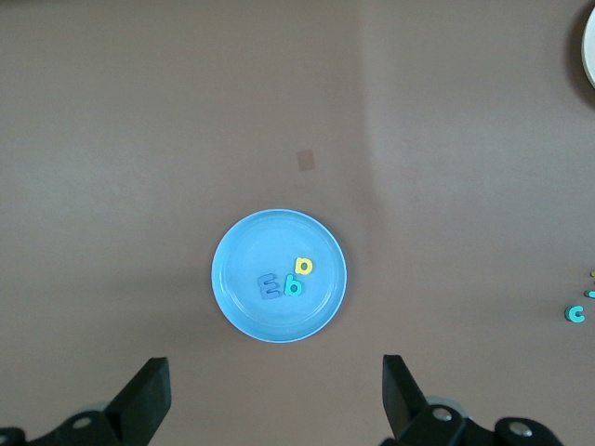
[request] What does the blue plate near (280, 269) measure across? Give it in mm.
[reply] 196 millimeters
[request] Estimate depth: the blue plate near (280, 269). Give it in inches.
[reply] 21.5 inches
